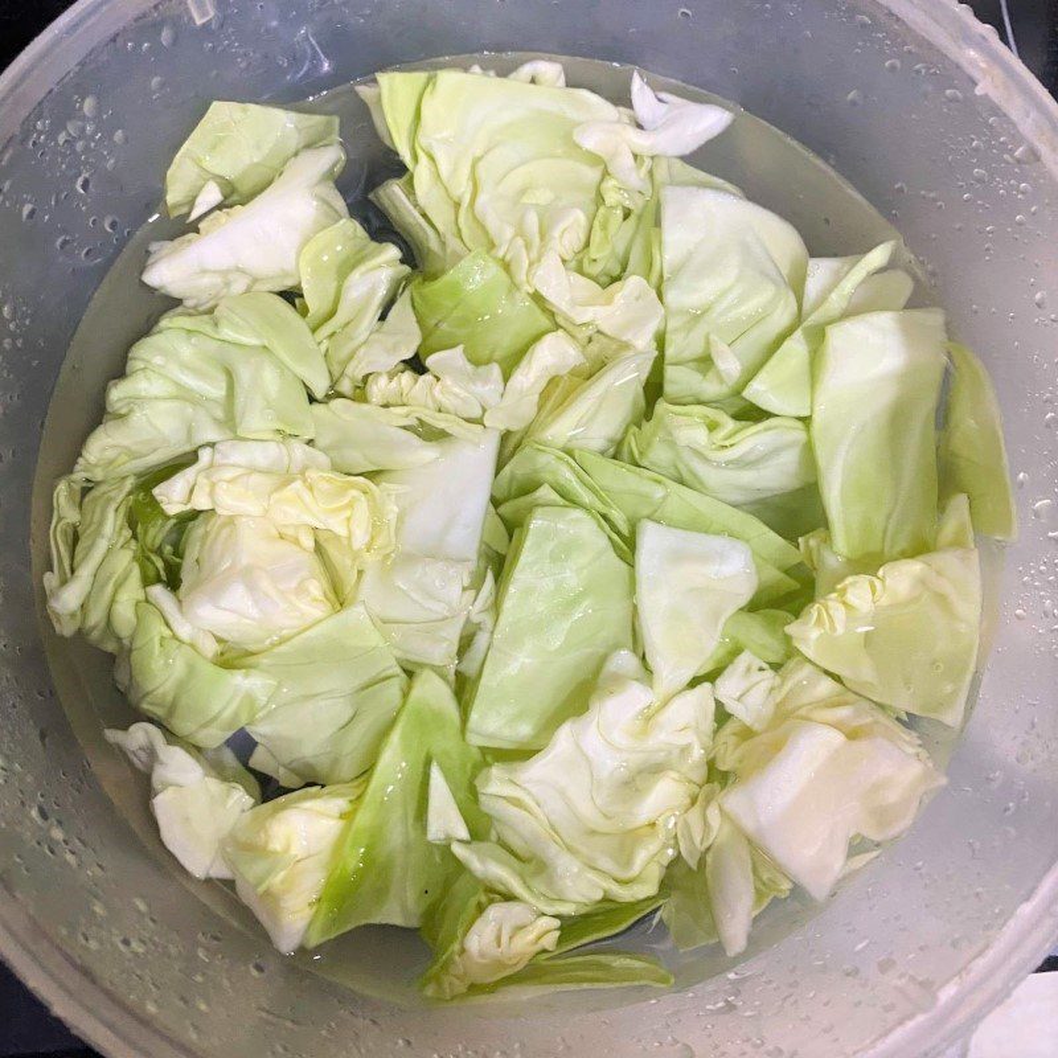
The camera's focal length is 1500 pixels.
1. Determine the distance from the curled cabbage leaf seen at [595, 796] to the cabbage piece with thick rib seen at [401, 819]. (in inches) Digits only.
1.8
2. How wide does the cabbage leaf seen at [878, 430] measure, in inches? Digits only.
1.2
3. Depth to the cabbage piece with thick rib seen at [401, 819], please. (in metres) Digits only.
0.344
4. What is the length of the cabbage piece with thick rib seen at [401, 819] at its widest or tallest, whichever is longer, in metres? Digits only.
0.066
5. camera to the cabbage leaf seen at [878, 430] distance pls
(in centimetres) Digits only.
35.8
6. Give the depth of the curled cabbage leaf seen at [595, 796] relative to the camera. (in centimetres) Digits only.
34.6
